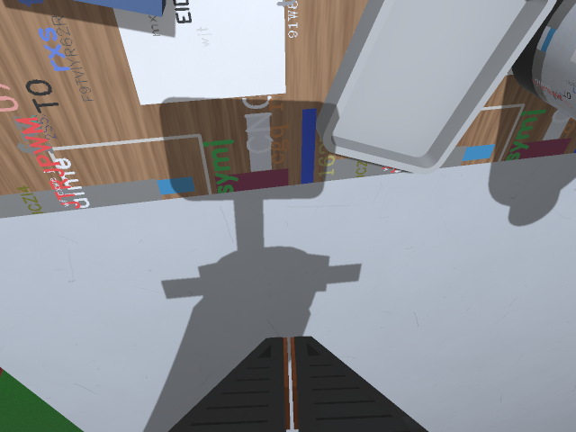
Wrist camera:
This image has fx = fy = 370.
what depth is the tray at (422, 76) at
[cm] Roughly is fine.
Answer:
That's 17 centimeters.
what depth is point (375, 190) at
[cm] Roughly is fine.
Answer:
That's 21 centimeters.
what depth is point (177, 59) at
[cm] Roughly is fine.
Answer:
That's 15 centimeters.
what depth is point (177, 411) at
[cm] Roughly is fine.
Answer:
That's 35 centimeters.
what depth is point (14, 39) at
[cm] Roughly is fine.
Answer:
That's 13 centimeters.
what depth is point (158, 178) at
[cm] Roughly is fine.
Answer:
That's 18 centimeters.
